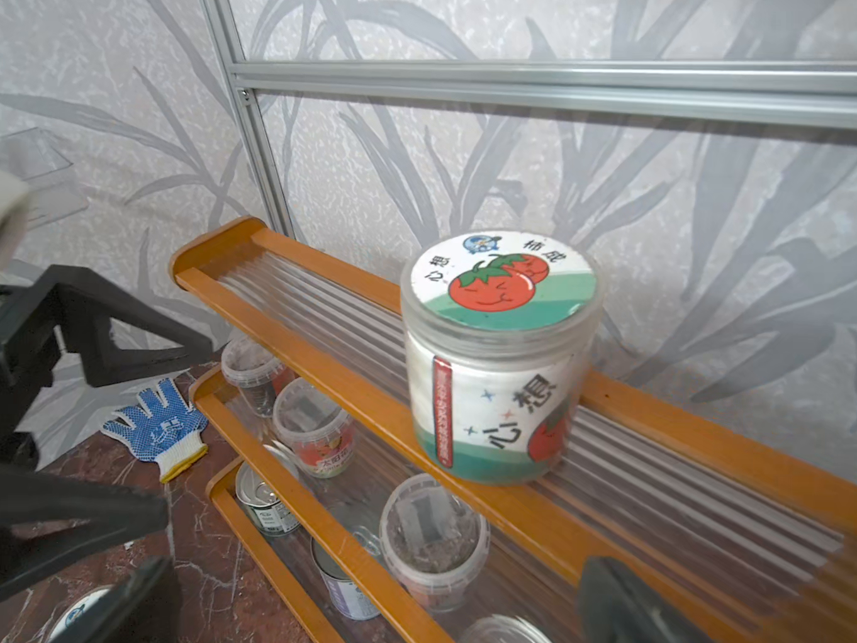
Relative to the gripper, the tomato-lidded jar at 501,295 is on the right.
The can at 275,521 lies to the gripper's left.
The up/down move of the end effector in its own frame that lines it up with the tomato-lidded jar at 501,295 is 0.9 in up.
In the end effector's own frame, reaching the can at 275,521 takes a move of 4.6 in left, 12.0 in down and 10.8 in forward.
